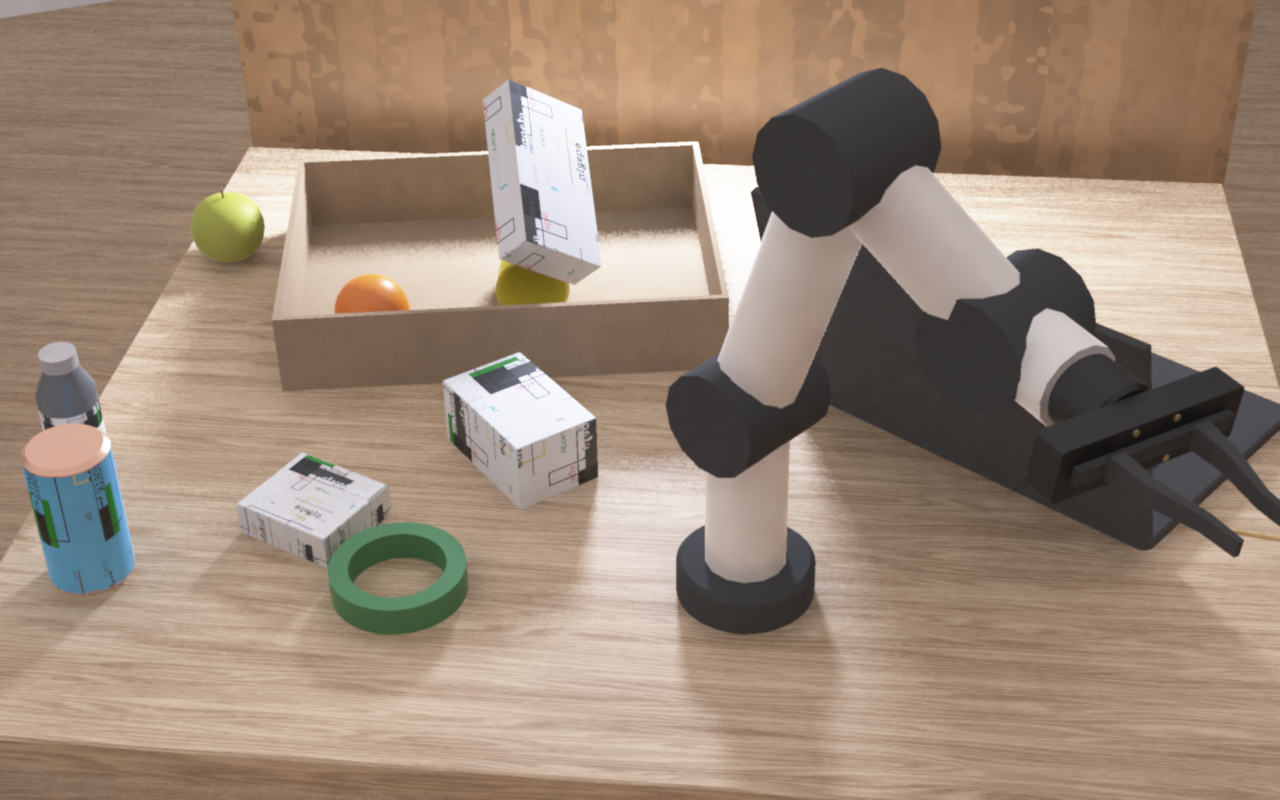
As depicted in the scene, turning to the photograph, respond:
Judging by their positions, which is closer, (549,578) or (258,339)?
(549,578)

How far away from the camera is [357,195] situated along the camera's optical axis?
1.950 meters

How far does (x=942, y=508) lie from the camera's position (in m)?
1.571

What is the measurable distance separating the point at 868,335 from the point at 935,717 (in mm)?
347

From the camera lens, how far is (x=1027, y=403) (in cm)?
121.8

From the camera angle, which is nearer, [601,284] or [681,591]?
[681,591]

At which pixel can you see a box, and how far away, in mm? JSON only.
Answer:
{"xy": [541, 183], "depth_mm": 1749}

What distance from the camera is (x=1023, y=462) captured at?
155.0 cm

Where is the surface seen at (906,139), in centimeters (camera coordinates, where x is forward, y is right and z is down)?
(119.0, 16.4, -16.0)

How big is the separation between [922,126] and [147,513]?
74.2 cm

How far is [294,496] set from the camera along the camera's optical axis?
5.082 ft

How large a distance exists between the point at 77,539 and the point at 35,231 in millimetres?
2517

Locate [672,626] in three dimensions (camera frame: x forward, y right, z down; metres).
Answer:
(1.458, 0.025, 0.171)

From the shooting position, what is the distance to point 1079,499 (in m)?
1.531

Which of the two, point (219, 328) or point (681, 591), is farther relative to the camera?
point (219, 328)

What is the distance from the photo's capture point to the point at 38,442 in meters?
1.458

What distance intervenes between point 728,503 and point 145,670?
0.448 m

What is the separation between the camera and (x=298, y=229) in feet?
6.085
